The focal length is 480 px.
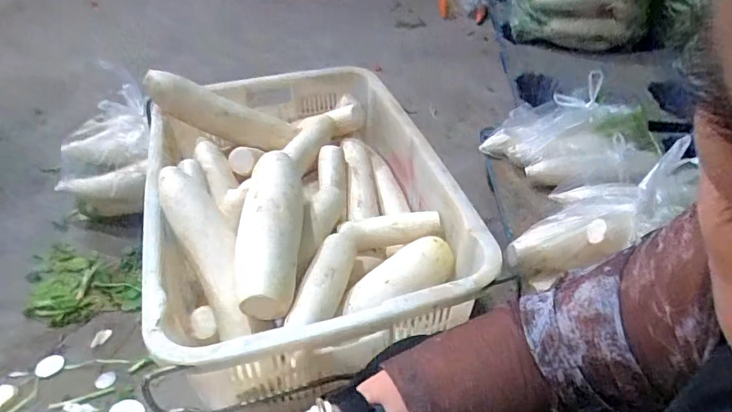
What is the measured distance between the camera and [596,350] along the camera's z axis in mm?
328

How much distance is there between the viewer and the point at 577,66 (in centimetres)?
143.5

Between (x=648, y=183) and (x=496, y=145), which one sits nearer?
(x=648, y=183)

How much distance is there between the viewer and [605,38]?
1.43 meters

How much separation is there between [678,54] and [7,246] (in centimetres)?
188.9

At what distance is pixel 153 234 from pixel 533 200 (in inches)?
30.39

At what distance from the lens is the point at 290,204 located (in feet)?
2.29

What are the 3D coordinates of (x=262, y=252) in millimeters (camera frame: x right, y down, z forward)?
(-136, 62, 638)

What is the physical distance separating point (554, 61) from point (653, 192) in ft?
2.63

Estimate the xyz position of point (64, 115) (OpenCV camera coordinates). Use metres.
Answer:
(-0.868, -0.261, 1.387)

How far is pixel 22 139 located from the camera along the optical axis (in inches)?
50.11

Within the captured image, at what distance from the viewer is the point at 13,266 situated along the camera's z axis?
1027mm

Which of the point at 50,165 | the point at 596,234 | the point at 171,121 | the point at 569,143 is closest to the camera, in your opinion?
the point at 596,234

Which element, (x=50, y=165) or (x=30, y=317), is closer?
(x=30, y=317)

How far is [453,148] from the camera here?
1.43m

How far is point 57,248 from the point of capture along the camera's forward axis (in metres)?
1.07

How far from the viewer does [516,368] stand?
363 mm

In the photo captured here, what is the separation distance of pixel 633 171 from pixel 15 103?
159.8cm

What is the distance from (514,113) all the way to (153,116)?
0.80m

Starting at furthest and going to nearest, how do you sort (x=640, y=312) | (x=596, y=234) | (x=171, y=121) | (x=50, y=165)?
(x=50, y=165)
(x=171, y=121)
(x=596, y=234)
(x=640, y=312)

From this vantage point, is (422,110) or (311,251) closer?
(311,251)

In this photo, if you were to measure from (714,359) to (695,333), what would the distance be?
0.056 feet

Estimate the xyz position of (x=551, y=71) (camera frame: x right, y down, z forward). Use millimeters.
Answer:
(545, -398, 1426)
